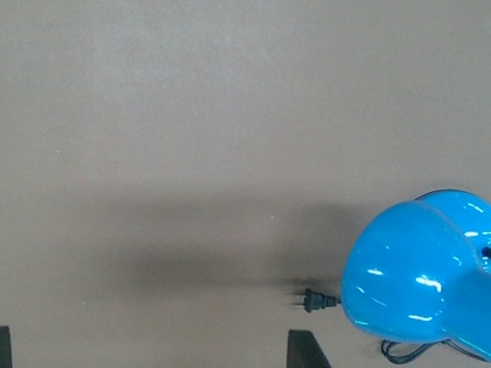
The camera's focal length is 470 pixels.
The lateral offset of the glossy blue desk lamp at pixel 421,282 from the gripper fingertips is 18.3 centimetres to the right.
Looking down the gripper's axis, the fingertips are behind the glossy blue desk lamp at pixel 421,282 by 16.8 centimetres.
